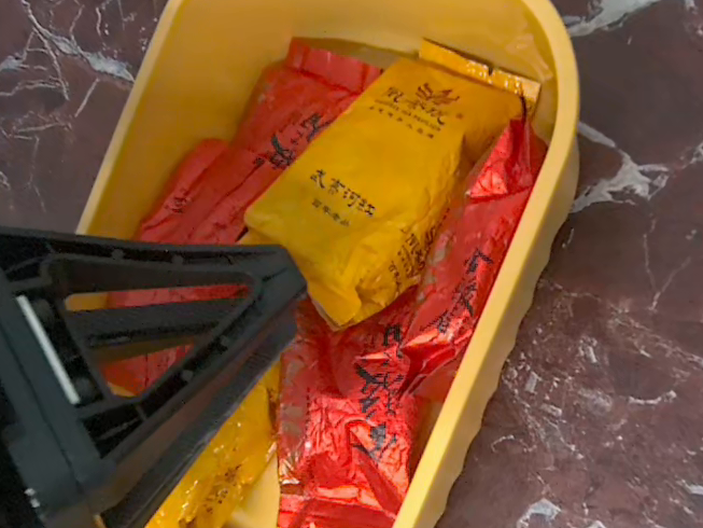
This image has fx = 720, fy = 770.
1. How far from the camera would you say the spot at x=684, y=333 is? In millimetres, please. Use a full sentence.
From where the picture was taken, the spot at x=684, y=333 is about 239 millimetres away.
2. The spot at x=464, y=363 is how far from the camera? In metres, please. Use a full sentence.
Measured from the camera, the spot at x=464, y=363 is 0.21 metres away.
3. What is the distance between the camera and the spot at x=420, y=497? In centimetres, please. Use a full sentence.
The distance from the camera to the spot at x=420, y=497 is 21 centimetres.
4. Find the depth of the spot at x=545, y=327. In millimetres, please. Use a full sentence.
In camera coordinates, the spot at x=545, y=327 has a depth of 263 millimetres.
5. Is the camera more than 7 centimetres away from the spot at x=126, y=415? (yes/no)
yes
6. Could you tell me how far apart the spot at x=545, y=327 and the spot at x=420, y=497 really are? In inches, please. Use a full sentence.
The real-world distance between the spot at x=545, y=327 and the spot at x=420, y=497 is approximately 3 inches.
